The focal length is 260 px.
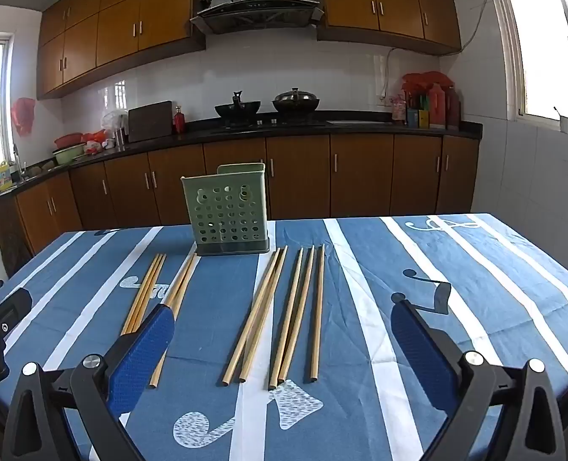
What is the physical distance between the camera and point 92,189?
1.457 metres

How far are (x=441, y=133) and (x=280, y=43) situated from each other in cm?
131.8

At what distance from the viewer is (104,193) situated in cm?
147.5

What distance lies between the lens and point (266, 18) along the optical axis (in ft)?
4.409

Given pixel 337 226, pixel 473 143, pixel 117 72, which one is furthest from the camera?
pixel 117 72

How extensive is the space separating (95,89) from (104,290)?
2.335 meters

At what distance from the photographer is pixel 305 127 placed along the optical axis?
138.3cm

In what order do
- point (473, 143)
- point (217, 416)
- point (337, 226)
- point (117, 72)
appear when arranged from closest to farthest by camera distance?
point (217, 416) < point (337, 226) < point (473, 143) < point (117, 72)

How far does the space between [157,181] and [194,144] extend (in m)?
0.337

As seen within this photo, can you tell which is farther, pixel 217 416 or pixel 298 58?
pixel 298 58

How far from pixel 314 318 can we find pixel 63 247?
0.601 m

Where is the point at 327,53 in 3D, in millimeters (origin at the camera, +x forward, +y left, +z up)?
(1635, -327, 1336)

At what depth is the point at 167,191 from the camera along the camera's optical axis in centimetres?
149.6

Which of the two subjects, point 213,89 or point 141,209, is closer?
point 141,209

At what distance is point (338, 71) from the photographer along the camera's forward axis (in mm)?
1693

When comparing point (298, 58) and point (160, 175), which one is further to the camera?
point (298, 58)

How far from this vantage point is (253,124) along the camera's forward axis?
60.78 inches

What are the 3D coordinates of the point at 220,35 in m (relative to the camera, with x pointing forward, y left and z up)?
(1.544, 0.487, 1.489)

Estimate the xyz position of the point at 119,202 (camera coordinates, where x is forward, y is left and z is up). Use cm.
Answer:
(150.9, 111.1, 18.8)

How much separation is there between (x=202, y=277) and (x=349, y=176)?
4.254ft

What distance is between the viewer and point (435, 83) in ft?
4.822

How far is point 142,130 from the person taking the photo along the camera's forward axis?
1.751 metres

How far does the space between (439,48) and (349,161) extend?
1270mm
